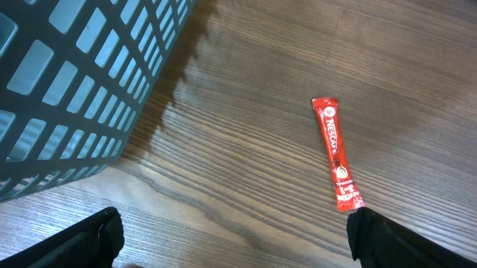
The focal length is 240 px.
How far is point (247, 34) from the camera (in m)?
0.348
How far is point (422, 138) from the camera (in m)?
0.342
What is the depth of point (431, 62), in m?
0.359
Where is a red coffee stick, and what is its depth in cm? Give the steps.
Position in the image: (350, 201)
Endpoints: (324, 97), (351, 209)
Apparent size = √((351 − 324)² + (209 − 97)²) = 115 px
True size ≈ 15.3 cm
Distance = focal length × true size ÷ apparent size = 240 × 15.3 ÷ 115 = 31.9 cm
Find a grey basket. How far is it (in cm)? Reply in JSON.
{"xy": [85, 48], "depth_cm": 14.9}
